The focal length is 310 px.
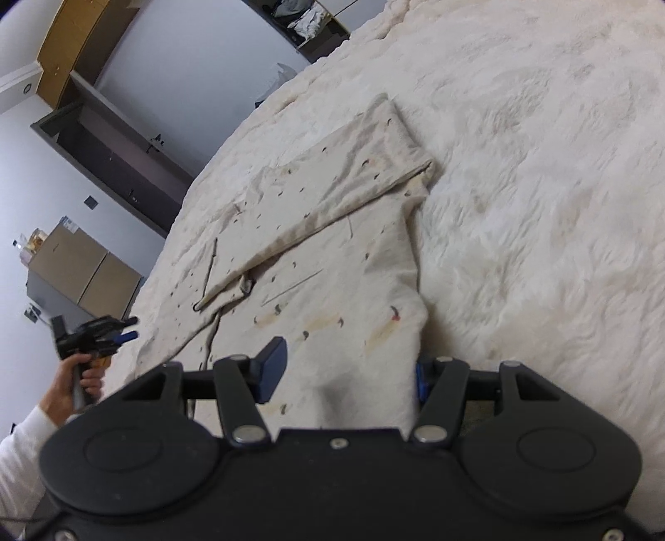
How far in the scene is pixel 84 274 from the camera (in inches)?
45.38

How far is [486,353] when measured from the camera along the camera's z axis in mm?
136

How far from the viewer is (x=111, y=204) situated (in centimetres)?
188.8

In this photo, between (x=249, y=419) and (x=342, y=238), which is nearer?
(x=249, y=419)

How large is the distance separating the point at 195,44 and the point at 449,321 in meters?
2.705

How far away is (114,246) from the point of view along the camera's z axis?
1.775m

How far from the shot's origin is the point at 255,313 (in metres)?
0.304

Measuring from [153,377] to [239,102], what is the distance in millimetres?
2633

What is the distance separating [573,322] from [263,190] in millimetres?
486

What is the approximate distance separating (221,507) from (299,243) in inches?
11.36

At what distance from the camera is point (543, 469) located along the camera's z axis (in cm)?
4.1

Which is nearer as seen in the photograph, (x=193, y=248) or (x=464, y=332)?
(x=464, y=332)

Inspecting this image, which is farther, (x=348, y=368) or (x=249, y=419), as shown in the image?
(x=348, y=368)

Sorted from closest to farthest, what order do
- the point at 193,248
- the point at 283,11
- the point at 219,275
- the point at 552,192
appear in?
the point at 552,192
the point at 219,275
the point at 193,248
the point at 283,11

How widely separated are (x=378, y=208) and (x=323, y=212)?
6.8 centimetres

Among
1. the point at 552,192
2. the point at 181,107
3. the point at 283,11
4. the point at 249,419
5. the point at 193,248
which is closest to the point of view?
the point at 249,419

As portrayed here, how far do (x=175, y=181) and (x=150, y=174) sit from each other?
12.68 inches

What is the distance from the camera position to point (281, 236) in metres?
0.333

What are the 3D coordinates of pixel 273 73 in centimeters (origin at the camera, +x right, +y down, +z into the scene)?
(-51.5, -153.9, 196.1)

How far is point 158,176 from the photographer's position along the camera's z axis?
2555mm

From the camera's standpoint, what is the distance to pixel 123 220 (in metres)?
1.919

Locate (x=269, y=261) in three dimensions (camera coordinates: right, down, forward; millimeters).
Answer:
(-81, -16, 347)

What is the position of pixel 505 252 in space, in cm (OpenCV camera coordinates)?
(9.2, -1.3, 15.7)
